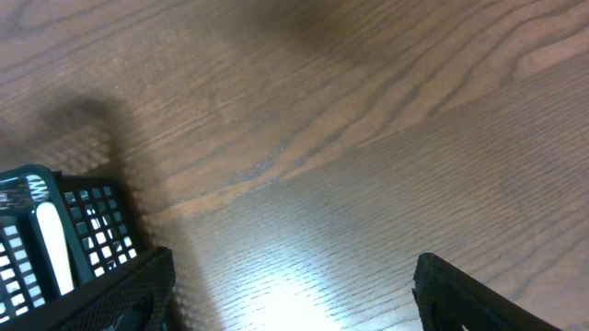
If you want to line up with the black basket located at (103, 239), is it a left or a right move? left
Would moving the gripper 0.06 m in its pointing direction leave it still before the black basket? Yes.
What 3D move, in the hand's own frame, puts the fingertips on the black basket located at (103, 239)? 0.152 m to the left, 0.083 m down, 0.118 m forward.
